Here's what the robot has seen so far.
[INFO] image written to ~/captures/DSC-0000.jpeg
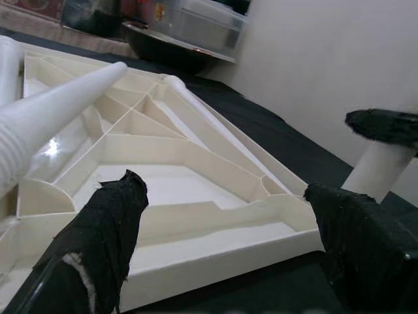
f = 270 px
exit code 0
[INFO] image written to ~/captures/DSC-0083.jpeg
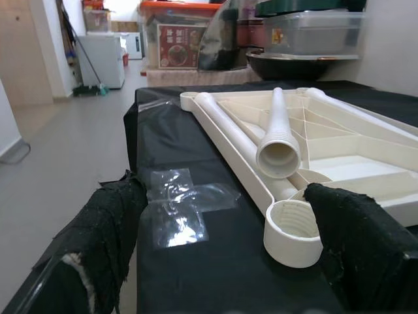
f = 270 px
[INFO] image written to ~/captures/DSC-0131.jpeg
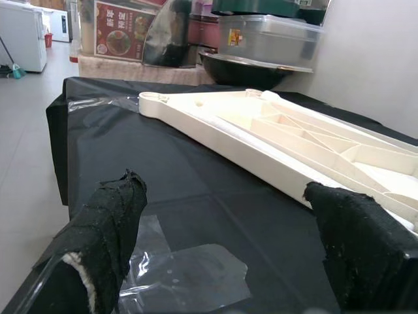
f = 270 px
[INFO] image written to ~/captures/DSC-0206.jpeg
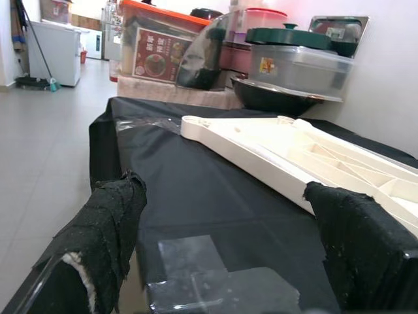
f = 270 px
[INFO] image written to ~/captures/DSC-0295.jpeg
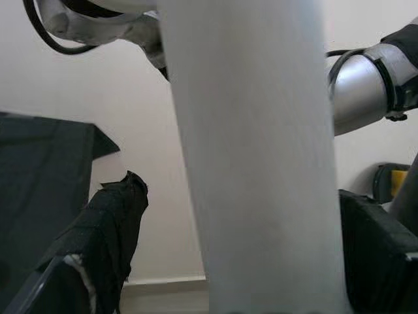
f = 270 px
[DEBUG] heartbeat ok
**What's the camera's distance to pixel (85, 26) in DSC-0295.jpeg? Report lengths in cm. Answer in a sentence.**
Pixel (85, 26) in DSC-0295.jpeg sits 19.7 cm from the camera.

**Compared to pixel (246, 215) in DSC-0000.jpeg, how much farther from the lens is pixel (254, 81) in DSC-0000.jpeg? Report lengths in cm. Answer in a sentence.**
The difference in camera distance, pixel (254, 81) in DSC-0000.jpeg minus pixel (246, 215) in DSC-0000.jpeg, is 62.3 cm.

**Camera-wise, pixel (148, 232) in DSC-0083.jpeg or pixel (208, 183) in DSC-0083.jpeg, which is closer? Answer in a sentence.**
Between pixel (208, 183) in DSC-0083.jpeg and pixel (148, 232) in DSC-0083.jpeg, the nearer to the camera turns out to be pixel (148, 232) in DSC-0083.jpeg.

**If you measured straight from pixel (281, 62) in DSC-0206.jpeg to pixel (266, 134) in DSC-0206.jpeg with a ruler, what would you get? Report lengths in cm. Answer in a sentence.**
The distance of pixel (281, 62) in DSC-0206.jpeg from pixel (266, 134) in DSC-0206.jpeg is about 40.3 cm.

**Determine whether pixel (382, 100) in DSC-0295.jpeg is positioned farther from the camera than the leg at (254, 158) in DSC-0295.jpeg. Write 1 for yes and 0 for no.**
1

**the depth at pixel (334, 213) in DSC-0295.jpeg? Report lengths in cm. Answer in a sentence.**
In camera coordinates, pixel (334, 213) in DSC-0295.jpeg has a depth of 6.9 cm.

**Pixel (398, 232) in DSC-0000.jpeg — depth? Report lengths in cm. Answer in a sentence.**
Seen from the camera, pixel (398, 232) in DSC-0000.jpeg lies at a depth of 6.4 cm.

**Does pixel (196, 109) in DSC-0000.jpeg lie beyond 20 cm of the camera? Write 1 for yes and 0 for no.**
1

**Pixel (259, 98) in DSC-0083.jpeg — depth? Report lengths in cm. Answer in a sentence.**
Measured from the camera, pixel (259, 98) in DSC-0083.jpeg is 62.8 cm away.

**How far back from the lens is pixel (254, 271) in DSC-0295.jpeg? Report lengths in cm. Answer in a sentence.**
The camera is separated from pixel (254, 271) in DSC-0295.jpeg by 6.5 cm.

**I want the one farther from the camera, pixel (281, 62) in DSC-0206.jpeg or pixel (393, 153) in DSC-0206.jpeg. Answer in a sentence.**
Of the pair pixel (281, 62) in DSC-0206.jpeg and pixel (393, 153) in DSC-0206.jpeg, the one farther out is pixel (281, 62) in DSC-0206.jpeg.

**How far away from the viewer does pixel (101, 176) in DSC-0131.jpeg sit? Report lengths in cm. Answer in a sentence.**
The camera is separated from pixel (101, 176) in DSC-0131.jpeg by 29.9 cm.

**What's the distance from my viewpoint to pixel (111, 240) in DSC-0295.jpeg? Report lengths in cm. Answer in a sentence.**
The distance between the camera and pixel (111, 240) in DSC-0295.jpeg comes out to 7.0 cm.

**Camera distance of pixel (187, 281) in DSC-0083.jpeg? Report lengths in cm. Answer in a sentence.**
The z-distance from the camera to pixel (187, 281) in DSC-0083.jpeg is 20.9 cm.

